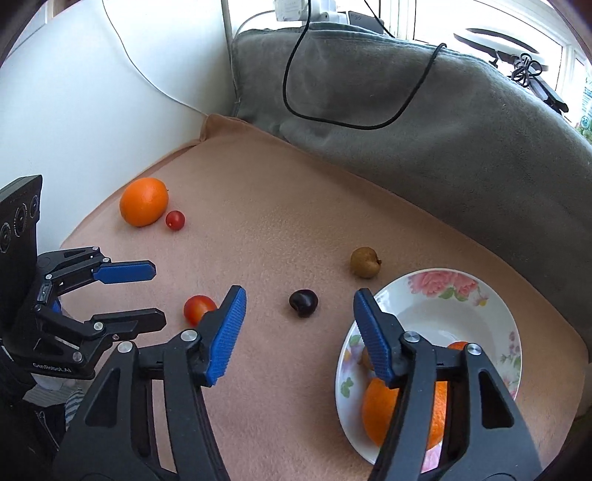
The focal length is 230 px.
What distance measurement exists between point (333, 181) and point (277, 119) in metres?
0.161

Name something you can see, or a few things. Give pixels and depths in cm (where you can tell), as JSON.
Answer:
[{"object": "floral plate", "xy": [481, 307], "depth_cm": 15.2}, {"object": "white wall", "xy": [92, 92]}, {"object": "brown fruit", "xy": [365, 262], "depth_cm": 19.6}, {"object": "dark plum", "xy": [303, 302], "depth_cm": 18.3}]

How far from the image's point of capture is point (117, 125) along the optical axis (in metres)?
0.256

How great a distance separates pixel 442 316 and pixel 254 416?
17.9cm

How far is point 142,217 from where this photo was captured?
249 mm

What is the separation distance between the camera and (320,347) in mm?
171

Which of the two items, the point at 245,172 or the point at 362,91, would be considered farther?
the point at 245,172

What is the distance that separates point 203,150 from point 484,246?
457 mm

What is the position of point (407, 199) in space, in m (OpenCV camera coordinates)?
(0.127, -0.039, 0.239)

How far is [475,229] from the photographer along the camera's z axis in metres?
0.191

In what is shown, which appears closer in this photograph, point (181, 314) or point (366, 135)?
point (181, 314)

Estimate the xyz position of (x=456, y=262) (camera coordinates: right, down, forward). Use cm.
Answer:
(16.9, 3.0, 20.0)

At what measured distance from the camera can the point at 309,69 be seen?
22.1cm

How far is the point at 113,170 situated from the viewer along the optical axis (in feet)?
0.964

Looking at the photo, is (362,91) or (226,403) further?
(362,91)

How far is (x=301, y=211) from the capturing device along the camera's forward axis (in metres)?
0.265

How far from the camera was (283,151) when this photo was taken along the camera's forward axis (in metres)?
0.343

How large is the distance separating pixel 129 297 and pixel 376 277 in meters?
0.268
